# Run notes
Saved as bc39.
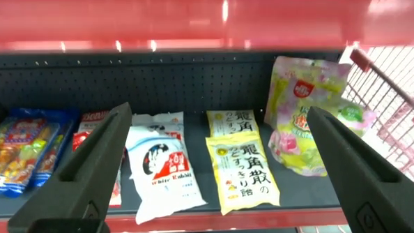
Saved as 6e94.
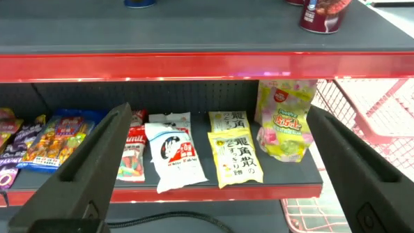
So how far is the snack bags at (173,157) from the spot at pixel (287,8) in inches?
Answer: approx. 17.5 in
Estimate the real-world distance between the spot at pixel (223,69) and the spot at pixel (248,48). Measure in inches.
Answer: approx. 1.8 in
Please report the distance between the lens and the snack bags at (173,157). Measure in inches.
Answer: approx. 24.7 in
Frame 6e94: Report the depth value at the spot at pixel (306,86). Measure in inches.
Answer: approx. 26.6 in
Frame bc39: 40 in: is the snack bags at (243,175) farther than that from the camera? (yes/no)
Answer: no
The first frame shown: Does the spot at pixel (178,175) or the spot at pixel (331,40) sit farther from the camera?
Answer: the spot at pixel (178,175)
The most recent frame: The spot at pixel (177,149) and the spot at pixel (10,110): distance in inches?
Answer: approx. 23.9 in
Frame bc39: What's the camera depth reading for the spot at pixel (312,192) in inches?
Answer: approx. 19.4 in
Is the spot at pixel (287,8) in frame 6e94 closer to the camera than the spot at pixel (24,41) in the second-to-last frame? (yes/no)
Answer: no
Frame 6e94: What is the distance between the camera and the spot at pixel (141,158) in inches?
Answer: approx. 26.1 in
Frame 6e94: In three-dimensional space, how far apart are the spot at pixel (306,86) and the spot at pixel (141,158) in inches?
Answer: approx. 20.6 in
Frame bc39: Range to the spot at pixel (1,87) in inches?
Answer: approx. 22.1 in
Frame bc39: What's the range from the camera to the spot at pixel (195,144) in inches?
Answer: approx. 22.4 in
